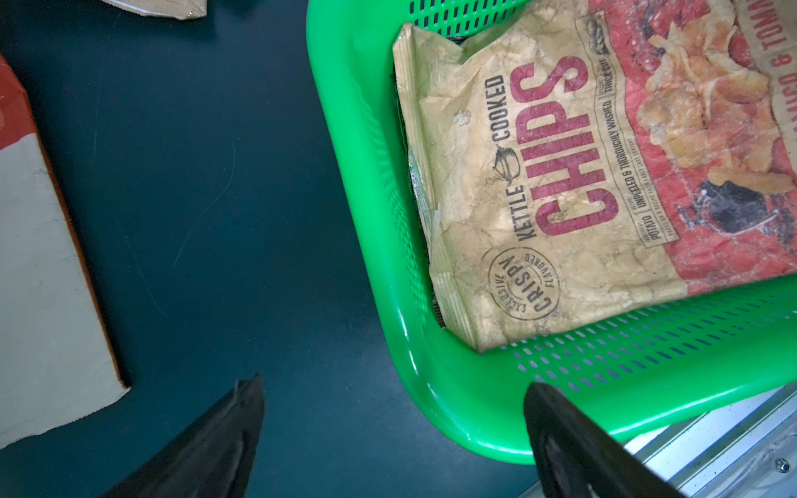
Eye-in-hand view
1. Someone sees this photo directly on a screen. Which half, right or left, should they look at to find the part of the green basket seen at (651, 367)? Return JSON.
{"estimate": "right"}
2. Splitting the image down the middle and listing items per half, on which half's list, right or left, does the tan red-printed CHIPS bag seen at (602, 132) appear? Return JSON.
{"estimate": "right"}
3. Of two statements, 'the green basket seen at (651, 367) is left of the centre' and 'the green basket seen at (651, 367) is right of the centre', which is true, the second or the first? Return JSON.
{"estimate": "the second"}
